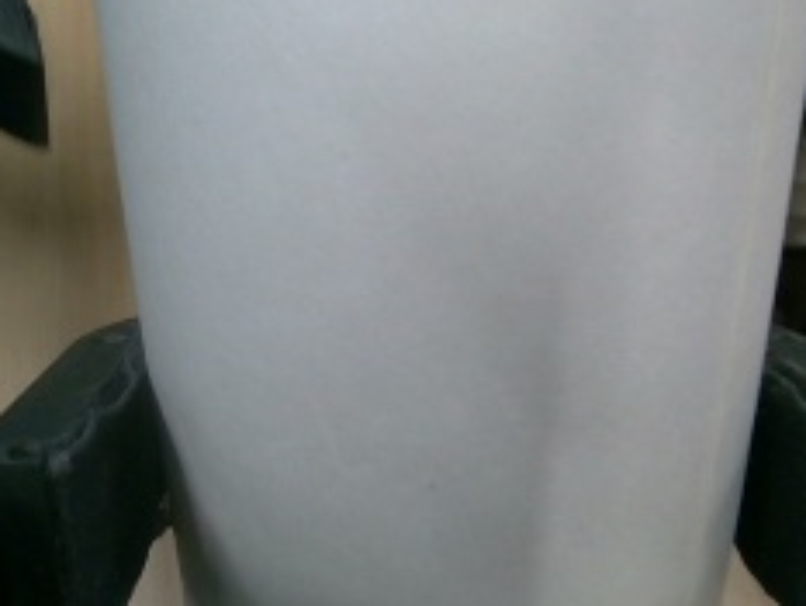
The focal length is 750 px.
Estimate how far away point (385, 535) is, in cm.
6.5
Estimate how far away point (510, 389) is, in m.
0.060
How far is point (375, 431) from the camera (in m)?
0.062
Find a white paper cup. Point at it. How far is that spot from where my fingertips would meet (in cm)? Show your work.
Where the fingertips would meet: pixel (431, 365), depth ≈ 11.2 cm
White paper cup: pixel (437, 306), depth ≈ 5.7 cm
Ahead = object depth − fingertip depth = 5.7 − 11.2 = -5.5 cm
Right of the fingertips ≈ -0.4 cm
Down from the fingertips ≈ -0.8 cm
Total distance = √(ahead² + right² + down²) = √((-5.5)² + (-0.4)² + (-0.8)²) = 5.6 cm
